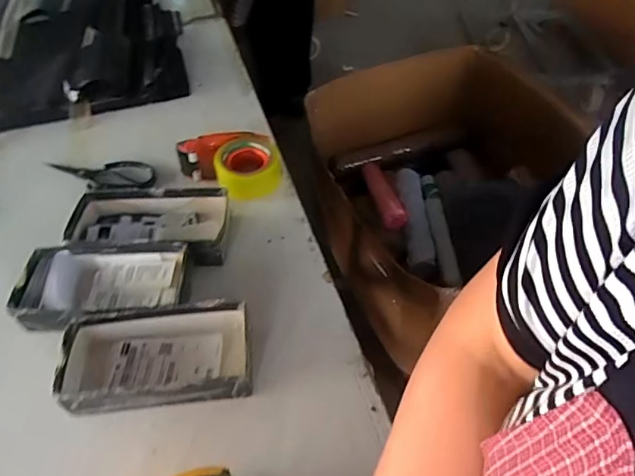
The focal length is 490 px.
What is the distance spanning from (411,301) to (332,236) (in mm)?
362

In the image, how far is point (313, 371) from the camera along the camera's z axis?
60.1 centimetres

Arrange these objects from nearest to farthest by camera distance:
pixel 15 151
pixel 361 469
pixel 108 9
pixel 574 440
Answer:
1. pixel 574 440
2. pixel 361 469
3. pixel 15 151
4. pixel 108 9

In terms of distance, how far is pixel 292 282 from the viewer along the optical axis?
69.8cm

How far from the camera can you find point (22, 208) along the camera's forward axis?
2.692ft

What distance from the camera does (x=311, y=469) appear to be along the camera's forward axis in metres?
0.53

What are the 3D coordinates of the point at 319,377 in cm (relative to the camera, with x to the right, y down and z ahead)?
(0.2, 17.1, 59.7)

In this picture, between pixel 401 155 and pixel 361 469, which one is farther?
pixel 401 155

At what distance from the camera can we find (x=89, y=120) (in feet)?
3.27

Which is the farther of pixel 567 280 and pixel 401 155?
pixel 401 155

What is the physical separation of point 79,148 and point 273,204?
428 mm

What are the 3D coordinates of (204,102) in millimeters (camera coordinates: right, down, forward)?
(-240, -288, 1039)

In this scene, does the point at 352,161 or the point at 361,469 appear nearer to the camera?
the point at 361,469

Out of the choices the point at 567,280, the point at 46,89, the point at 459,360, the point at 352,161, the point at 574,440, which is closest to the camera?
the point at 574,440

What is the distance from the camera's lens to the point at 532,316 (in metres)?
0.28

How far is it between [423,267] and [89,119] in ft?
3.02

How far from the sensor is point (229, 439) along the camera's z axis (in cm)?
54.9

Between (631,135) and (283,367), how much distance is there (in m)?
0.48

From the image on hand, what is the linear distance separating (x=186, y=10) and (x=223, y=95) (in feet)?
1.70

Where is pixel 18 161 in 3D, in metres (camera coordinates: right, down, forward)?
(-0.540, -0.139, 0.882)

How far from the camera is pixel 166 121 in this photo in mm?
1042

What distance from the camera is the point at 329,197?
131.2 cm

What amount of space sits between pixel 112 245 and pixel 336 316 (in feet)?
1.08
